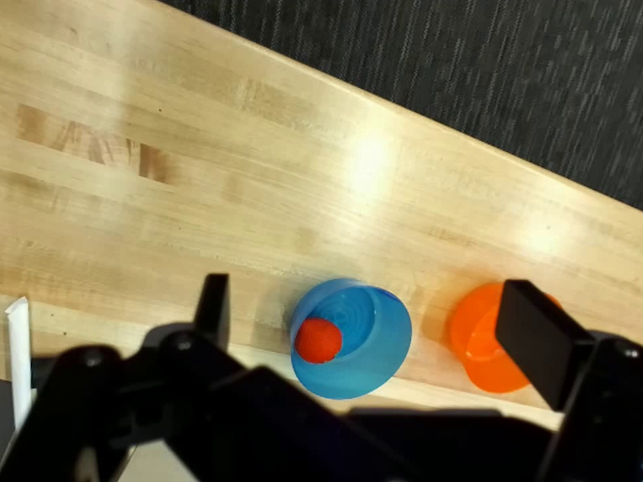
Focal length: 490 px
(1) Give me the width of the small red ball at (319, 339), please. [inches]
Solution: 1.6 inches
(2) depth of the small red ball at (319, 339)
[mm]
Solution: 449 millimetres
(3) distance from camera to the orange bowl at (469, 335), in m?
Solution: 0.502 metres
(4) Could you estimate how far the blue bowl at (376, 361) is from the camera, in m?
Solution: 0.494 metres
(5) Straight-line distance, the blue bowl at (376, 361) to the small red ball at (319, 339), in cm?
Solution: 8.2 centimetres
